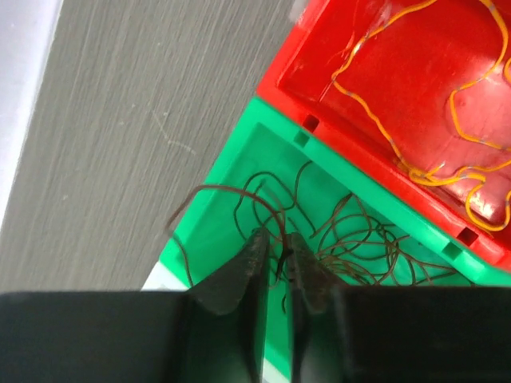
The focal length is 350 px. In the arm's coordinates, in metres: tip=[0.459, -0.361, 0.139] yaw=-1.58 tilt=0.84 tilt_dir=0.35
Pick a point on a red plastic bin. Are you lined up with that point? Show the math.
Red plastic bin: at (434, 51)
Where the gripper would land if it went straight down: (332, 204)
Offset right in the picture ≈ 0.064 m
Offset up in the picture ≈ 0.100 m
Picture right, in the arm's axes = (cos(yaw), sin(yaw)) = (cos(-1.58), sin(-1.58)) = (-0.009, -1.000)
Picture up, in the arm's axes = (-sin(yaw), cos(yaw)) = (1.000, -0.009)
Move = offset right × picture right + offset up × picture up = 0.064 × (-0.009, -1.000) + 0.100 × (1.000, -0.009) = (0.099, -0.065) m
New position = tip + move = (0.459, -0.361) + (0.099, -0.065) = (0.558, -0.426) m
Length of the move = √(0.099² + (-0.065)²) = 0.118 m
Lined up (within 0.02 m)? 0.118 ≥ 0.02, so no
